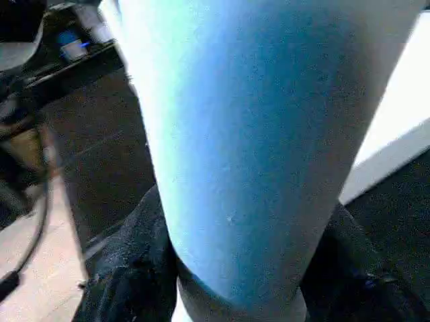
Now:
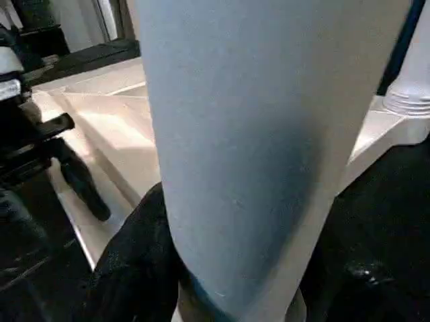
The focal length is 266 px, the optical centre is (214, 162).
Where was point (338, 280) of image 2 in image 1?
on the gripper
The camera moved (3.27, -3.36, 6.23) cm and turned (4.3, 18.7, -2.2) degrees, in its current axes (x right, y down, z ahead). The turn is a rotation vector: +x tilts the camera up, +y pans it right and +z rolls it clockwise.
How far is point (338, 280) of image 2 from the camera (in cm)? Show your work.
In image 1: it moves with the camera, so can't triangulate
Depth ≈ 6.6 cm
